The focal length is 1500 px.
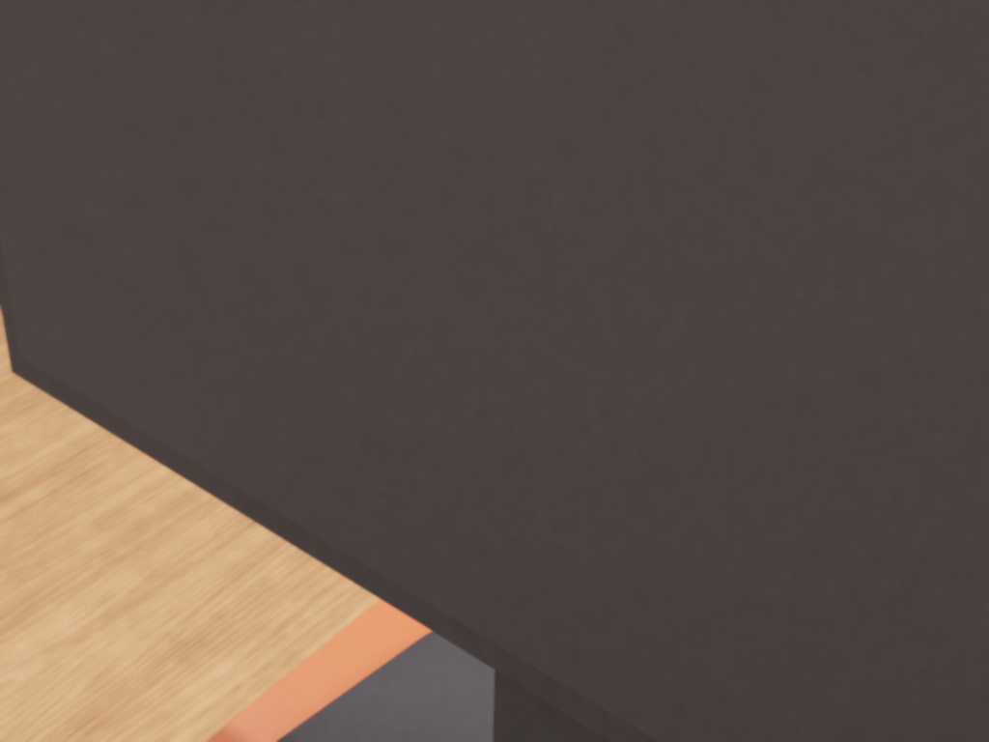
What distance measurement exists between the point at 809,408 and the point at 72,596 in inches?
56.72

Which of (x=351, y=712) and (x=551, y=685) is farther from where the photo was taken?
(x=351, y=712)

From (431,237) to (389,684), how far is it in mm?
225

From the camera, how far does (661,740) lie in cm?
41.9

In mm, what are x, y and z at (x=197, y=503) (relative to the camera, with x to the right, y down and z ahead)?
(-357, 160, 1806)

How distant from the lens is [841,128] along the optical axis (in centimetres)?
30.6

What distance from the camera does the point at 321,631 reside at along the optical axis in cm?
161.4

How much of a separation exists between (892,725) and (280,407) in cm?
21.8

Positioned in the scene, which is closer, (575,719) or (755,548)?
(755,548)

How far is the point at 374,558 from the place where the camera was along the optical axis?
0.48 metres

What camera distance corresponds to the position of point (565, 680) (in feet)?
1.43

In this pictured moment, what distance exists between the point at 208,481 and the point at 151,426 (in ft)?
0.10

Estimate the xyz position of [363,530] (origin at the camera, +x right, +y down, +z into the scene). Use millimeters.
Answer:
(-42, 51, 477)

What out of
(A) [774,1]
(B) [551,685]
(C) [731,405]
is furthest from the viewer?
(B) [551,685]

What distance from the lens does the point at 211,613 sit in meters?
1.64

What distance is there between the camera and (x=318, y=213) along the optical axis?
43.1 centimetres

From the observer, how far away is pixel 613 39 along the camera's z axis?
13.23 inches

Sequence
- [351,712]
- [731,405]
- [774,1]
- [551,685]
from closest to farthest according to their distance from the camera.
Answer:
[774,1] → [731,405] → [551,685] → [351,712]

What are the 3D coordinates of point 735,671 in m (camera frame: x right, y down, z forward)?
(0.062, 0.078, 0.388)

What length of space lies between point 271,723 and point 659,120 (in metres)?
0.32

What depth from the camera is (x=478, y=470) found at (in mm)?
427

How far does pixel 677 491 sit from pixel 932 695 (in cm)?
7.7

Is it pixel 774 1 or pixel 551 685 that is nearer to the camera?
pixel 774 1
